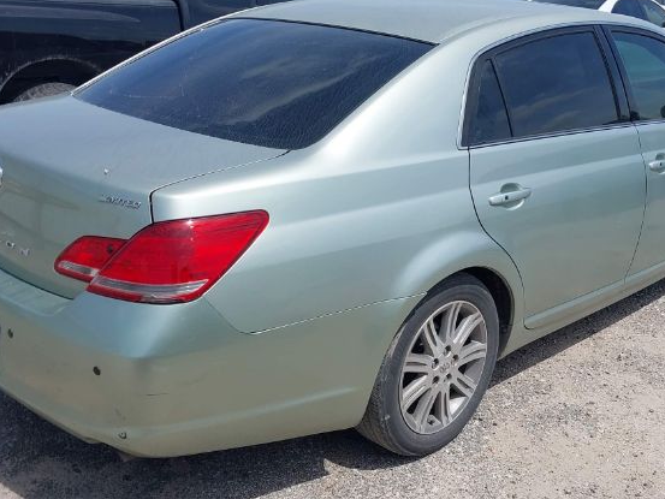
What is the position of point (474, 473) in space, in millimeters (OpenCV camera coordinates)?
(542, 854, 3249)

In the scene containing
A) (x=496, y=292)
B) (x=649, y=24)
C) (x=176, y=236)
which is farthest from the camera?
(x=649, y=24)

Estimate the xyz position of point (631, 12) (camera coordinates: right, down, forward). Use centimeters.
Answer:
(520, -411, 1492)

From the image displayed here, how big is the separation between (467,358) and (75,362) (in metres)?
1.53

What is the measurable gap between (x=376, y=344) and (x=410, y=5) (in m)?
1.71

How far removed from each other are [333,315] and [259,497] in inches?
30.9

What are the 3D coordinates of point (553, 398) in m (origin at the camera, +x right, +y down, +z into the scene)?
(1.00, 0.67, 3.84)

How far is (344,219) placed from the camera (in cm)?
274

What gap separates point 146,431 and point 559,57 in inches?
94.9

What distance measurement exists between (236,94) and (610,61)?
6.13 feet

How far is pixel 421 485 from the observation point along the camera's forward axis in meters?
3.15

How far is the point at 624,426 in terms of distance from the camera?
364 centimetres

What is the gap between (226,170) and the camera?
8.66 ft

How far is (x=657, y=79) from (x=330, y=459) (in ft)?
8.42

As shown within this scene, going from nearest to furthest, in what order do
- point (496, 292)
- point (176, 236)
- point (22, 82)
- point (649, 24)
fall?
point (176, 236)
point (496, 292)
point (649, 24)
point (22, 82)

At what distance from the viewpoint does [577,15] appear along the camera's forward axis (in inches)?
157

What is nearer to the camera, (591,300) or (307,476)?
(307,476)

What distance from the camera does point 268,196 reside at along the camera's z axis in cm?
260

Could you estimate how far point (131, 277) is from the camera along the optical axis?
2475mm

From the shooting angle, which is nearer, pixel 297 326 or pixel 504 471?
pixel 297 326

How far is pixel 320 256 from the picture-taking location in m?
2.67

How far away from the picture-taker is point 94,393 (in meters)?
2.54

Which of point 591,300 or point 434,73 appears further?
point 591,300
